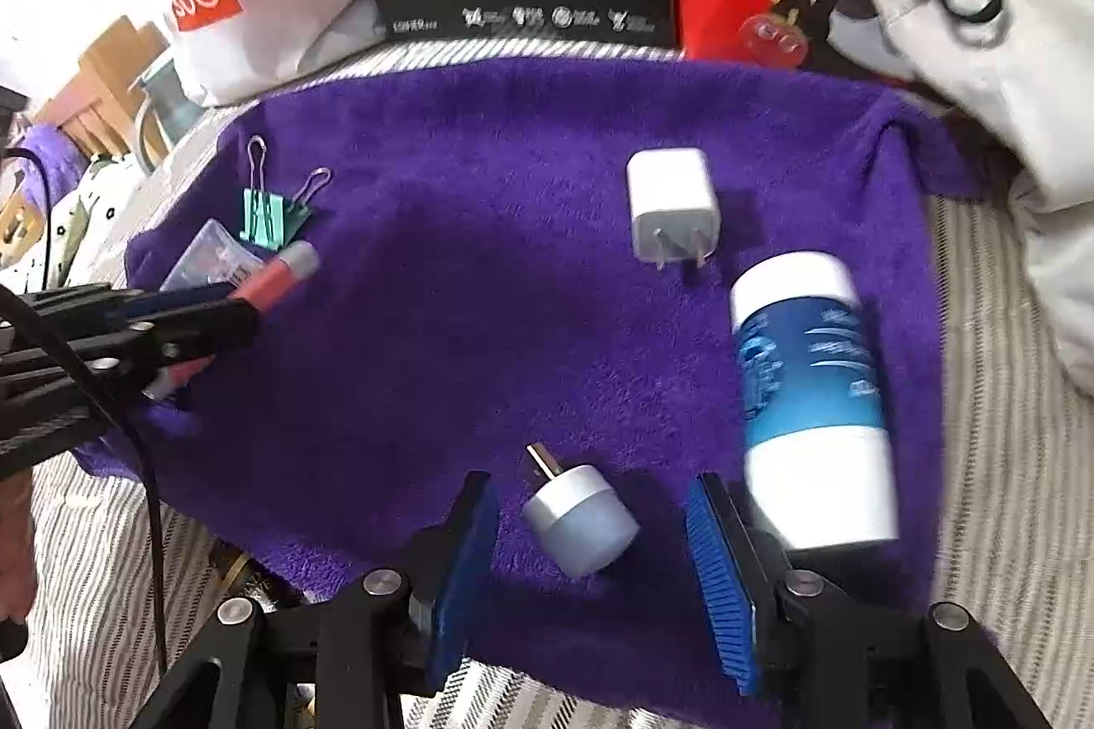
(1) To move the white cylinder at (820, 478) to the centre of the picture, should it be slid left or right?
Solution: left
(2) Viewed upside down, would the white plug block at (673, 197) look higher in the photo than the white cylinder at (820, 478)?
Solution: no
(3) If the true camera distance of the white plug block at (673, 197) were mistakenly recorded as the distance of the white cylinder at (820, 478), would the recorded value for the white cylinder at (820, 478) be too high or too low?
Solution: too high
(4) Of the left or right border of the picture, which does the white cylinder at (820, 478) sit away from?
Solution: left
